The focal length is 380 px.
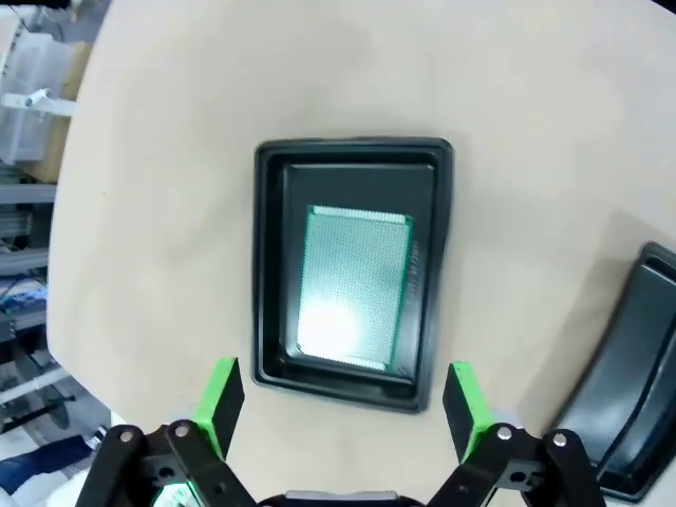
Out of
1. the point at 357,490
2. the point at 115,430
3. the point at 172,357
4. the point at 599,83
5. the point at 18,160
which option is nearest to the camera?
the point at 115,430

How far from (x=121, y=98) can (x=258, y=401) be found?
0.35 meters

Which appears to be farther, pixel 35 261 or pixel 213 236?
pixel 35 261

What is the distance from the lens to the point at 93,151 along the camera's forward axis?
36.2 cm

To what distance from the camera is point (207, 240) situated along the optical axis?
321 millimetres

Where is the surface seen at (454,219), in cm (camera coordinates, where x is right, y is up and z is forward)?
(8.3, 3.2, 25.4)

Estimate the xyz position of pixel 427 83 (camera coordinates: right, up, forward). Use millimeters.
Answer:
(66, 131, 246)

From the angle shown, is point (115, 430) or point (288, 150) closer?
point (115, 430)

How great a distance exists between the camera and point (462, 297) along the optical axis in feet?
0.85

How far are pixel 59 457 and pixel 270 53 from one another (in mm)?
2561

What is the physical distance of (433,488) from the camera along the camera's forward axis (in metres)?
0.28

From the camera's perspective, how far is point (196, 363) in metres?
0.34

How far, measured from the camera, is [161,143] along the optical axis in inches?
12.86

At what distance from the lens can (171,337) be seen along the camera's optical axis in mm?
350

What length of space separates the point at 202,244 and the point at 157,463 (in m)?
0.26

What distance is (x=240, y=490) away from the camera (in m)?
0.07

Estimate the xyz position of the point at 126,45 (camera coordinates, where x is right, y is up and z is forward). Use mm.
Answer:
(-240, 251, 333)

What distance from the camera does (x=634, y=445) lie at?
22.2 centimetres

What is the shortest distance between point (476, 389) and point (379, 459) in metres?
0.23

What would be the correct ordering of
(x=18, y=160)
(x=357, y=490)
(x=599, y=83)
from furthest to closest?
(x=18, y=160) → (x=357, y=490) → (x=599, y=83)

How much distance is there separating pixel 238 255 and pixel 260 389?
0.400 feet

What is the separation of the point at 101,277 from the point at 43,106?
3.604 ft

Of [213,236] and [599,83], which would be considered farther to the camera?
[213,236]
